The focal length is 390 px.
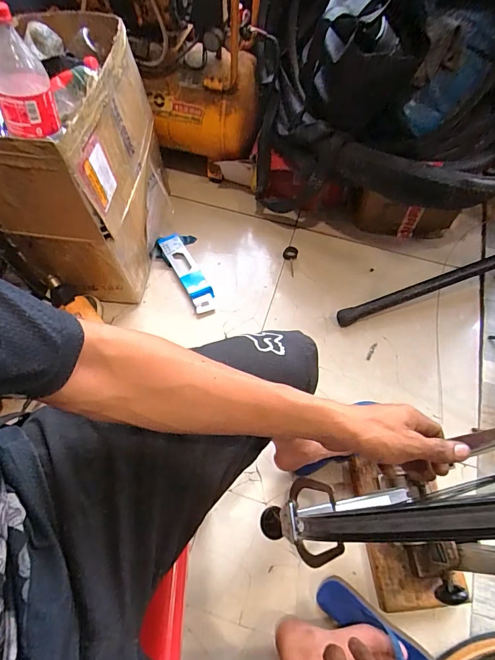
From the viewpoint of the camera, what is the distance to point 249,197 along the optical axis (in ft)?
4.15

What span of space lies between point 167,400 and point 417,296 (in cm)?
92.2

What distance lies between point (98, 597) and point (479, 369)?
3.390 feet

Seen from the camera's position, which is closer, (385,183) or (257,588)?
(257,588)

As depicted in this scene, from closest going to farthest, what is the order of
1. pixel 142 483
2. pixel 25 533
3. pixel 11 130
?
1. pixel 25 533
2. pixel 142 483
3. pixel 11 130

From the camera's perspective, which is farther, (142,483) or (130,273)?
(130,273)

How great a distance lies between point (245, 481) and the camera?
90.8 cm

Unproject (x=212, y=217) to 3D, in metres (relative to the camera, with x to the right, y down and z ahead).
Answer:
(-0.114, -0.363, 1.254)

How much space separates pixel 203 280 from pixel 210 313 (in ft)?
0.33

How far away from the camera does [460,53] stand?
88.6cm

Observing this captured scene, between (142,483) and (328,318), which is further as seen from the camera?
(328,318)

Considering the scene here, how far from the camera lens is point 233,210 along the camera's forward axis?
1.26 metres

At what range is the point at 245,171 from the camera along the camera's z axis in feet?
3.98

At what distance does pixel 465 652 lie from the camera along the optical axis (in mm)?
758

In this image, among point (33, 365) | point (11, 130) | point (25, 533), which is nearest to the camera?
point (33, 365)

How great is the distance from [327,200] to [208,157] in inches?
16.15

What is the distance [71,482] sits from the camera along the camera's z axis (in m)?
0.39

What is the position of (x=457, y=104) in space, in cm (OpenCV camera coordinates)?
(51.1, -55.1, 94.9)

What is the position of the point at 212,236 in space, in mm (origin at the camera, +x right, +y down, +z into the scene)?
(-109, -296, 1224)

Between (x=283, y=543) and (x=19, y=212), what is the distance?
91.2 centimetres

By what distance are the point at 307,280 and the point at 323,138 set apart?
0.39m

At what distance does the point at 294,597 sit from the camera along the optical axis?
808 mm

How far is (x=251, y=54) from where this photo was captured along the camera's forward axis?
41.98 inches
